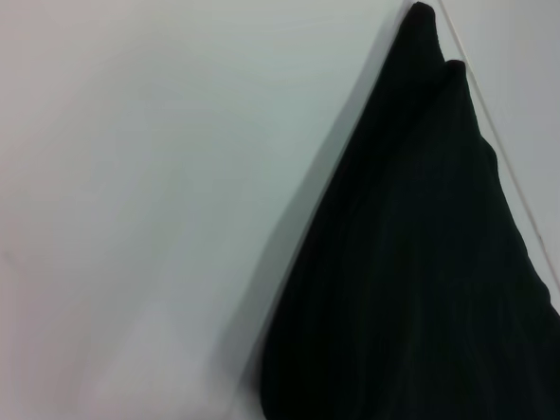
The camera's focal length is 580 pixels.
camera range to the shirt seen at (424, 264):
30.0 cm
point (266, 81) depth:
21.5 cm
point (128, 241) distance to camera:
16.4 cm
